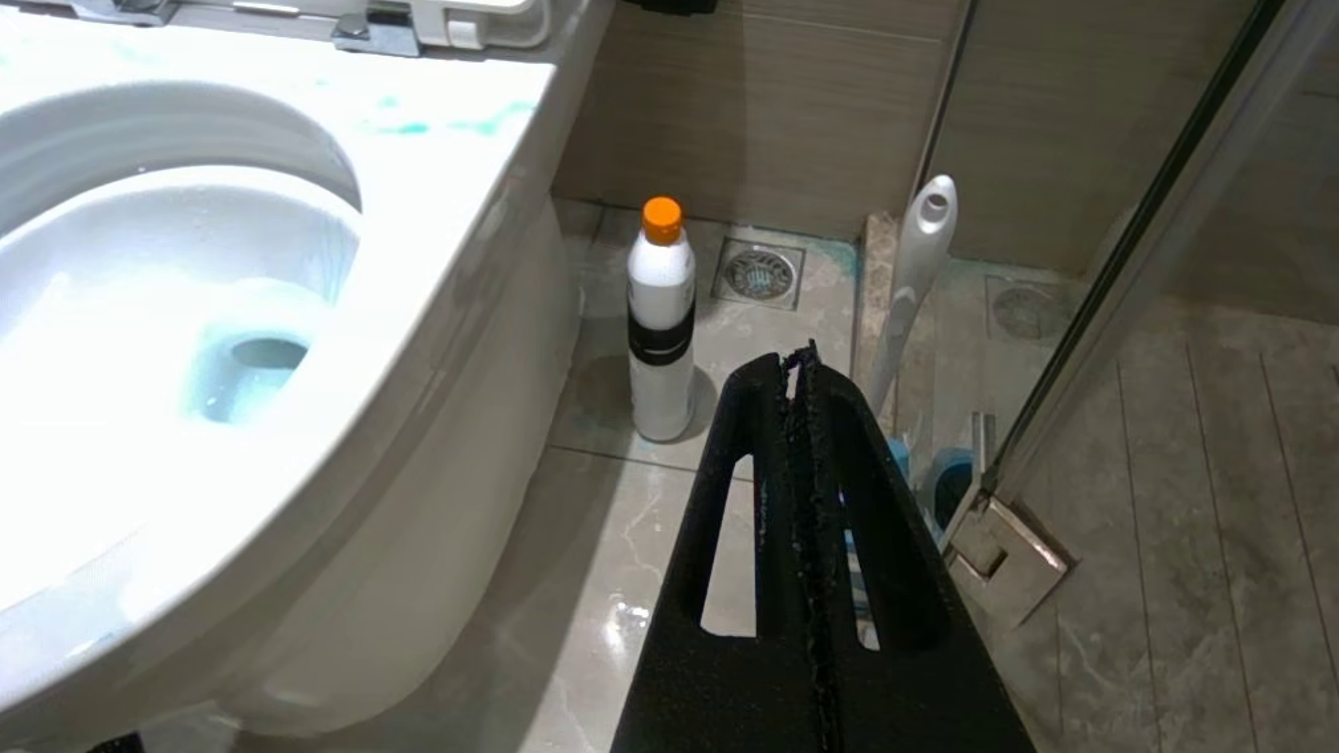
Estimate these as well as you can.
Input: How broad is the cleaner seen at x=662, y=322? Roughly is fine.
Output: ~6cm.
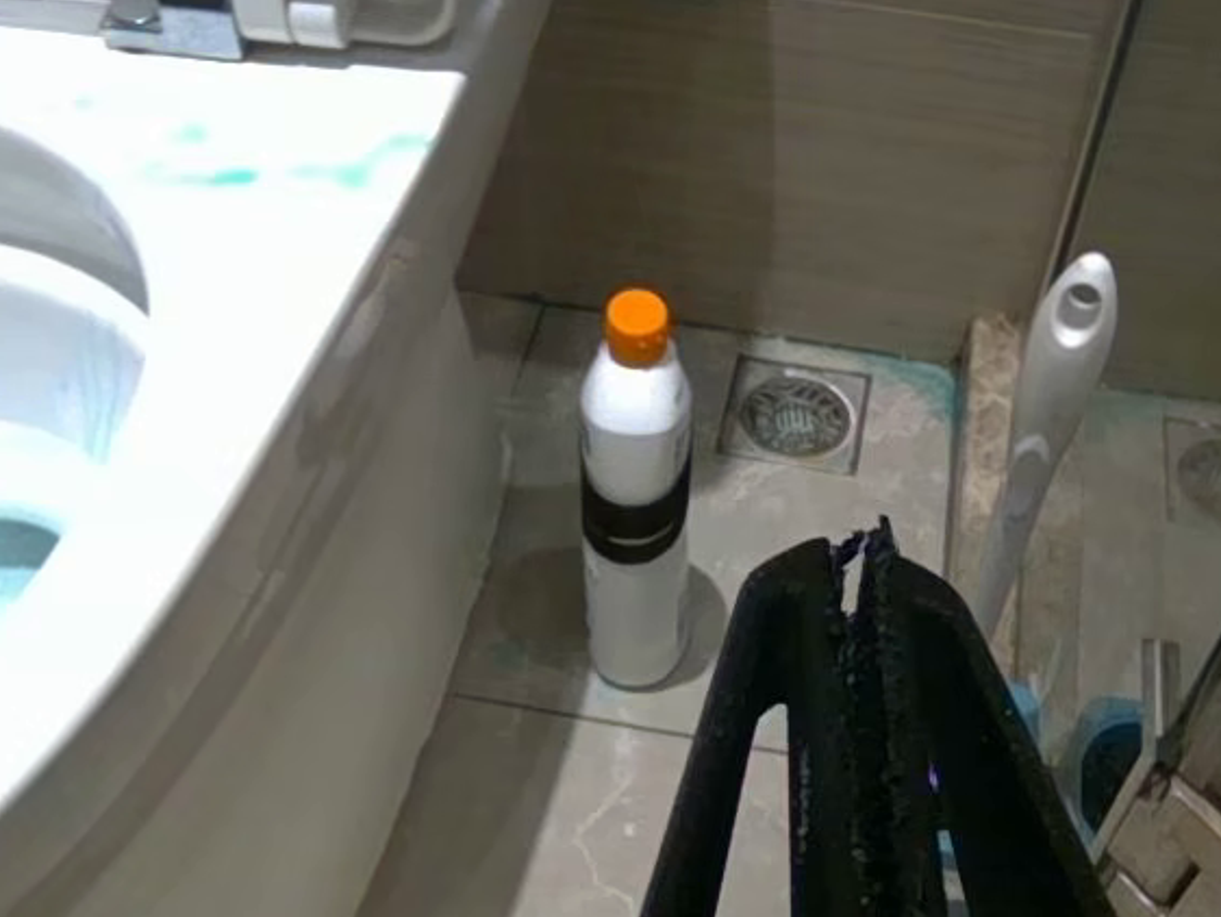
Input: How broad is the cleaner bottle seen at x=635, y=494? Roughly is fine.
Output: ~6cm.
